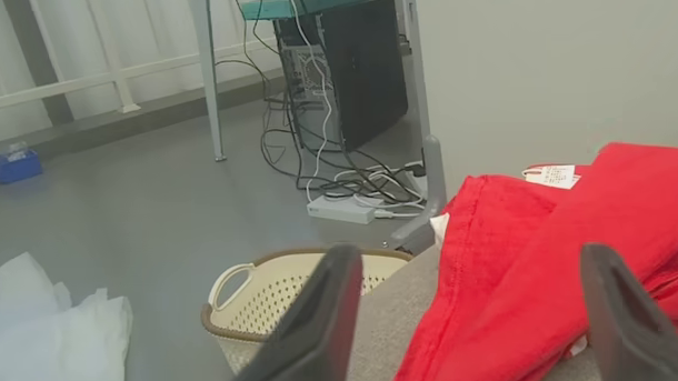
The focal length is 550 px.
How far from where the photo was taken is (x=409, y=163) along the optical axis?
154.5 cm

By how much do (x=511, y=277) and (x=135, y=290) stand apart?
1.076 m

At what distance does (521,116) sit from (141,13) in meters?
1.870

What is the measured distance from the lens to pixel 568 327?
0.250 meters

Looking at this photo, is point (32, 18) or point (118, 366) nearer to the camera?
point (118, 366)

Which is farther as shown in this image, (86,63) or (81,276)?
(86,63)

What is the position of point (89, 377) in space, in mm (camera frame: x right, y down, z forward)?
(-364, 281, 907)

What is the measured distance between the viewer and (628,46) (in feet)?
2.378

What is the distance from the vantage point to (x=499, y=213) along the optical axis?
0.366 metres

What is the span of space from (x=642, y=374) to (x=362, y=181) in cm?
142.4

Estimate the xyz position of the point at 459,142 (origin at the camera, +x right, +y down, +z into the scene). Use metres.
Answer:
(0.231, -0.095, 1.045)

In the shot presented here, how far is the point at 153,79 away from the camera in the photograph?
7.990 ft

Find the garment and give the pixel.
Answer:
(570,274)

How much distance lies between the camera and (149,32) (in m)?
2.399

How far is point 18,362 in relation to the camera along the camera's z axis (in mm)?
984

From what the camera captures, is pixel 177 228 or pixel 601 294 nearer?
pixel 601 294

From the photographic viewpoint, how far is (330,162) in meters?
1.726

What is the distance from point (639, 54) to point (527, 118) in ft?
0.738
